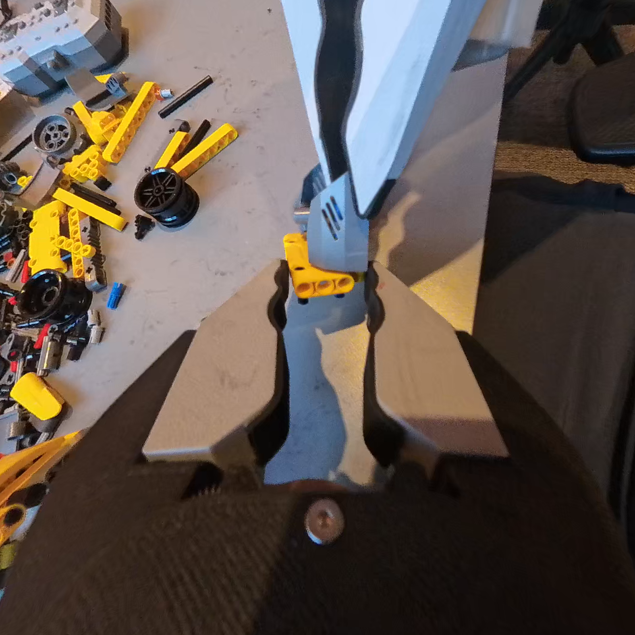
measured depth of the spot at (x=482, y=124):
17 cm
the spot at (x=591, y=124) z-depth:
19 cm
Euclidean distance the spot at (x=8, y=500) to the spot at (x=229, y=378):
11 cm
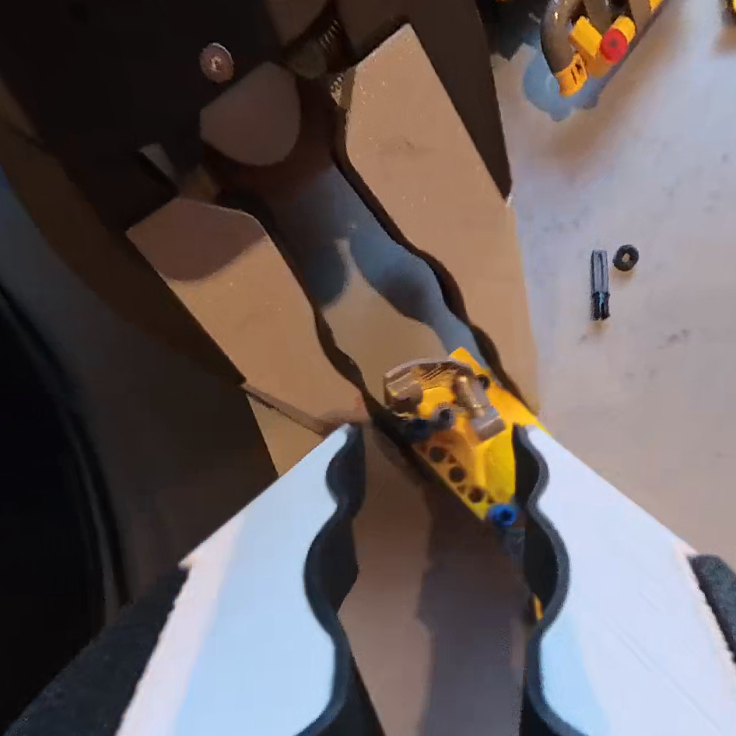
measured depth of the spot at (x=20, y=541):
25 cm
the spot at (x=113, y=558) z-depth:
28 cm
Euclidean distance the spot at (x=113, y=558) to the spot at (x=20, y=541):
4 cm
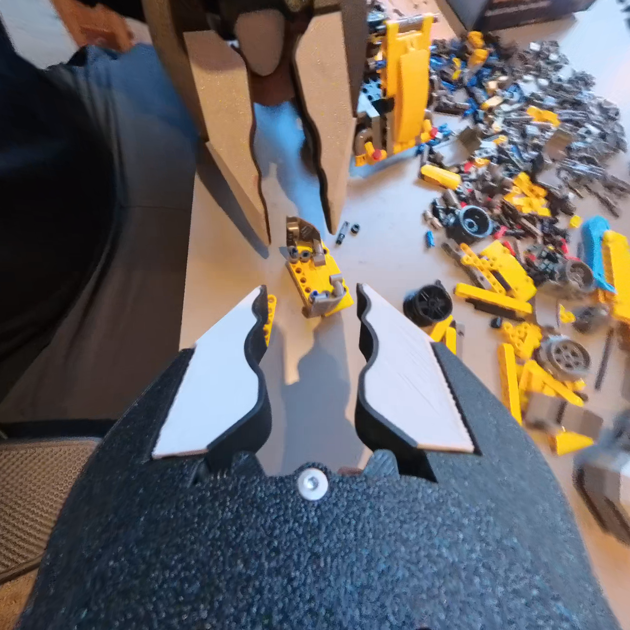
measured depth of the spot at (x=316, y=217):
22 cm
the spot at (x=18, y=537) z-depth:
17 cm
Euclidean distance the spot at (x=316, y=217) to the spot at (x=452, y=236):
12 cm
